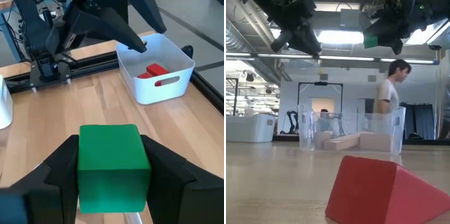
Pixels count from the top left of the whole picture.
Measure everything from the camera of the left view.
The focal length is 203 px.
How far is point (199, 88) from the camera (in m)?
0.49
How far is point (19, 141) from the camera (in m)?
0.47
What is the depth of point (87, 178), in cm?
8.2
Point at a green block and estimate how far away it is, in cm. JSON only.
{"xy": [114, 165], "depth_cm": 8.2}
